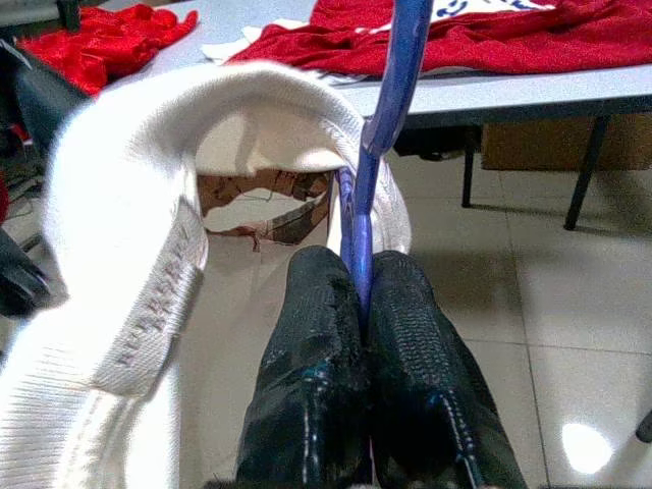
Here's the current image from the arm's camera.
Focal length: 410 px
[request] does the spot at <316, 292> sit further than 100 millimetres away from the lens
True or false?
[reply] False.
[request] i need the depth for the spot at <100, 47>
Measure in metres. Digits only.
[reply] 0.66
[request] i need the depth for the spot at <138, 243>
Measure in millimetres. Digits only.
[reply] 100
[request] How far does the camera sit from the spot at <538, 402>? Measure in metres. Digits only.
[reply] 0.84
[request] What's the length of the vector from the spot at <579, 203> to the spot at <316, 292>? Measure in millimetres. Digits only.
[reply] 1197
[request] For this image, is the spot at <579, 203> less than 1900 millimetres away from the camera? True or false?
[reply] True.
